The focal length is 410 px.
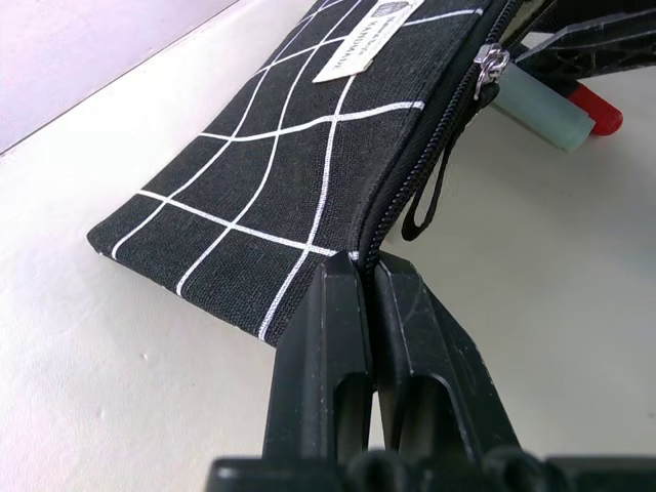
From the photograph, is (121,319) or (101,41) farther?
(101,41)

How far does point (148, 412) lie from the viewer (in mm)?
148

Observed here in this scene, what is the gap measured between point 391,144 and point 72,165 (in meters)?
0.162

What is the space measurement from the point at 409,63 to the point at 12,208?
18.0 cm

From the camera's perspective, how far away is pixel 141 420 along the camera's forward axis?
0.146 m

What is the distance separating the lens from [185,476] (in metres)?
0.138

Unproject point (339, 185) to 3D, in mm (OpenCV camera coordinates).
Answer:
(4, -19, 125)

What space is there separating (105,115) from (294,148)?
0.396 ft

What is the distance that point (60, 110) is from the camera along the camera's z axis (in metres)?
0.204

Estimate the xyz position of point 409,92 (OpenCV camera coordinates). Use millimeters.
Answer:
(24, -46, 118)

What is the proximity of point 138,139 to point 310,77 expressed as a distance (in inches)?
3.72

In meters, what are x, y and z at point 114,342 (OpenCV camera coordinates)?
(-0.084, 0.038, 0.158)

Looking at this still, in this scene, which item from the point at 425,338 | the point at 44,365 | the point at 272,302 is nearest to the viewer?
the point at 425,338

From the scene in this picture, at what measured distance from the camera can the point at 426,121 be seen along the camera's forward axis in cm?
10.9

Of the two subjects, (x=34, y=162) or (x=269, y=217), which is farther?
(x=34, y=162)

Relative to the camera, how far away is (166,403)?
15.0 cm

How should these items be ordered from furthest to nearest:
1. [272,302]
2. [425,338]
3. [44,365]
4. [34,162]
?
[34,162], [44,365], [272,302], [425,338]

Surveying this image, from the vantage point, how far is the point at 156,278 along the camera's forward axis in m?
0.148

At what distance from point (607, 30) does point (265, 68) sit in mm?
161

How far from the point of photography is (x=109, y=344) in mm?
158

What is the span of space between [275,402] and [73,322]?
137mm

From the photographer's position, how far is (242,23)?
24.9 centimetres
